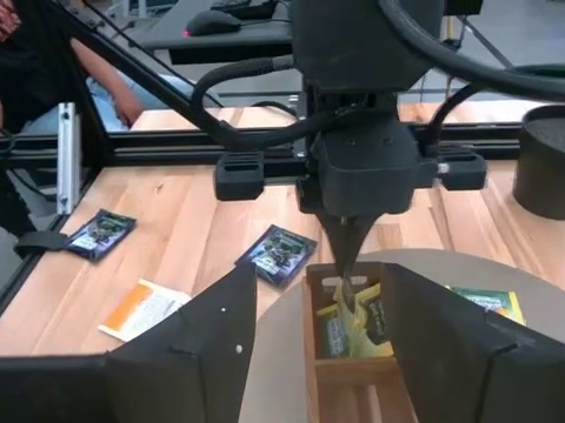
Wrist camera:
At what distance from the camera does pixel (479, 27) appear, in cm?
Approximately 349 cm.
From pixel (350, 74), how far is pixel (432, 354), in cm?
Approximately 12 cm.
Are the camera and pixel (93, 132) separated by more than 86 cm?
No.
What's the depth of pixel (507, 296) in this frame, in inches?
Approximately 15 in.
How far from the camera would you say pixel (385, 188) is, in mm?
Approximately 191 mm.
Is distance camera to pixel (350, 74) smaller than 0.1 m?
No.
